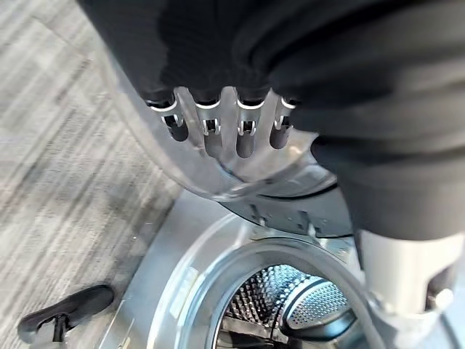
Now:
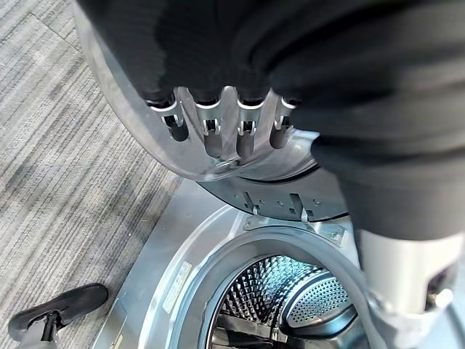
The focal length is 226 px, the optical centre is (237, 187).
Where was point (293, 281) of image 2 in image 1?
[294, 284]
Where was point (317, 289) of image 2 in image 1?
[317, 292]
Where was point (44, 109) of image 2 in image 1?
[50, 114]
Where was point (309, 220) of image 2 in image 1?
[316, 236]
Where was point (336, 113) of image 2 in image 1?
on the gripper
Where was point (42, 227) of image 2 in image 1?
[50, 231]
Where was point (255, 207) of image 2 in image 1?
[262, 219]
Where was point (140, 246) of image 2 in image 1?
[145, 249]
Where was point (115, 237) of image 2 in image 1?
[120, 240]
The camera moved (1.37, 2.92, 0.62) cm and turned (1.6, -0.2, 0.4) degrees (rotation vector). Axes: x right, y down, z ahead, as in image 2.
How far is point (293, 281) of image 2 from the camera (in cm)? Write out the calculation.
In image 1: (294, 284)
Lens distortion: small
Corrected for the turn = (294, 284) rotated by (-1.6, 0.2, -0.4) degrees = (296, 291)
Parallax in y = 291 − 281 = 10 px
Pixels from centre = 291 − 187 = 104 px
Depth = (focal length × move down − pixels from centre × move ahead) ÷ parallax = (226 × 2.92 − 104 × 0.62) ÷ 10 = (659.92 − 64.48) ÷ 10 = 595.44 ÷ 10 = 59.5 cm
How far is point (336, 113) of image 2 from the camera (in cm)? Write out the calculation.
In image 1: it moves with the camera, so can't triangulate
Estimated depth ≈ 6.1 cm
